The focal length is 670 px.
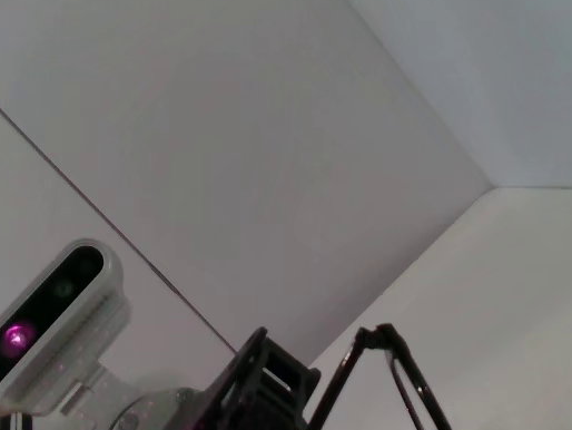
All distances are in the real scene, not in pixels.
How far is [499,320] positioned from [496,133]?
0.238 meters

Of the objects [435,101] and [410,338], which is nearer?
[410,338]

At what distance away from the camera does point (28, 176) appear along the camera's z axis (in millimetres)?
814

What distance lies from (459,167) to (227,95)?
12.03 inches

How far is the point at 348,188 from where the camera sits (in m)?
0.849

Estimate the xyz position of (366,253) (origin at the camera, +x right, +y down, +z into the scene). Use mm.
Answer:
(105, 50, 869)

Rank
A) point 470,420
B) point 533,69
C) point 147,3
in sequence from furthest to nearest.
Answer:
point 147,3 → point 533,69 → point 470,420

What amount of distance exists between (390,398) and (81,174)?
44.8 cm

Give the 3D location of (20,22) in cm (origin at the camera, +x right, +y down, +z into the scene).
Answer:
(-29.6, -21.5, 77.6)

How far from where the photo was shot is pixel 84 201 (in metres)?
0.829

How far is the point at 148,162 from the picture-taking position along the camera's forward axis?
82.3 cm

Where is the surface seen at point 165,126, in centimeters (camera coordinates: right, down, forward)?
(-14.4, -10.6, 81.5)

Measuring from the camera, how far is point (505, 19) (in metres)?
0.595

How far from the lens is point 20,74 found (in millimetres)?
790

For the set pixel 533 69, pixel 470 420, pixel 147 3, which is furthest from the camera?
pixel 147 3

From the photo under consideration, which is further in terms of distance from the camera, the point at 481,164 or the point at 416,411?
the point at 481,164

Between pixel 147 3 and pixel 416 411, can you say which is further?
pixel 147 3

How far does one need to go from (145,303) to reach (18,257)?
15.8cm

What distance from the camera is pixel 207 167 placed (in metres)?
0.830

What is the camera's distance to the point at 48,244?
831 millimetres

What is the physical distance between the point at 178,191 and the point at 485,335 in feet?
1.347

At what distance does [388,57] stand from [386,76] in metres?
0.023

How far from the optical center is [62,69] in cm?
79.1
